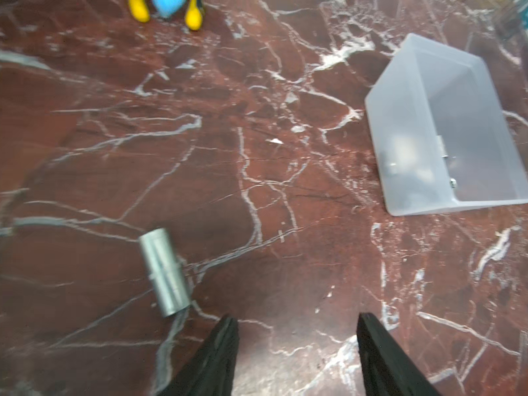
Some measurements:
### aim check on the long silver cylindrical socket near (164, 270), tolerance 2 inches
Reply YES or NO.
NO

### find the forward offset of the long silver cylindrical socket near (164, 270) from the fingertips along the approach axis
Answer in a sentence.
The gripper's remaining advance to be level with the long silver cylindrical socket near (164, 270) is 3.8 centimetres.

